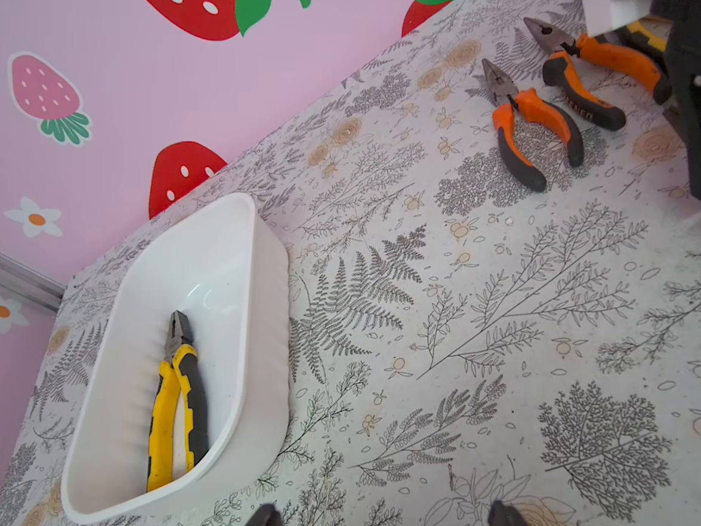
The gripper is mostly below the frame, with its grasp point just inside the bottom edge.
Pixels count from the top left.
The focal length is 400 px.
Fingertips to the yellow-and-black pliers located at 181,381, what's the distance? About 301 millimetres.
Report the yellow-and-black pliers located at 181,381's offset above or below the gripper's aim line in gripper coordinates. Down by 126 millimetres.
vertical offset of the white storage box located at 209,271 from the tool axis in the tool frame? Down by 81 millimetres.
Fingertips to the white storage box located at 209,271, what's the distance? About 377 millimetres.
